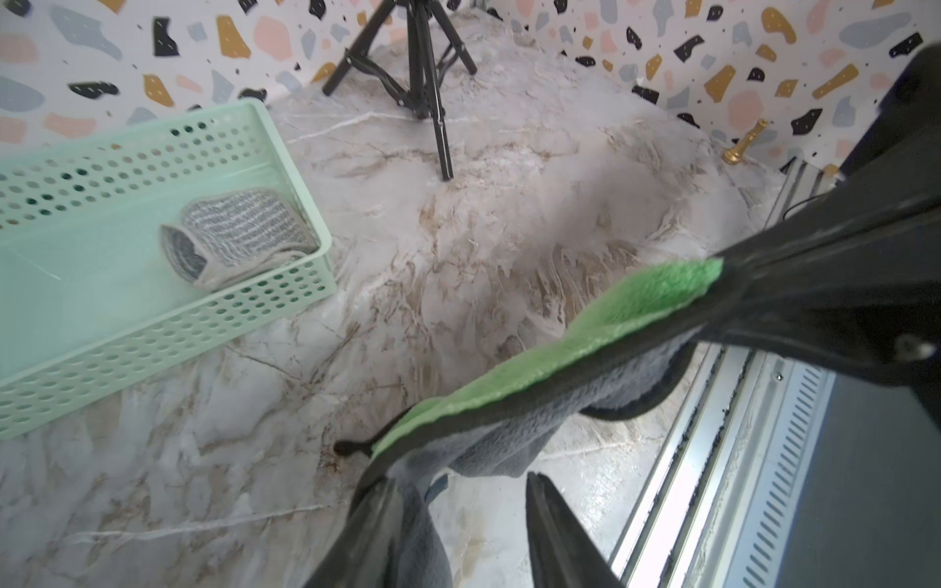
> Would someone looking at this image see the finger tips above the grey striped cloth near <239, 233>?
no
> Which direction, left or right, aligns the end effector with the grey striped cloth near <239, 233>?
left
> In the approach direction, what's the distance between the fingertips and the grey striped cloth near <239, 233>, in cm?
32.0 centimeters
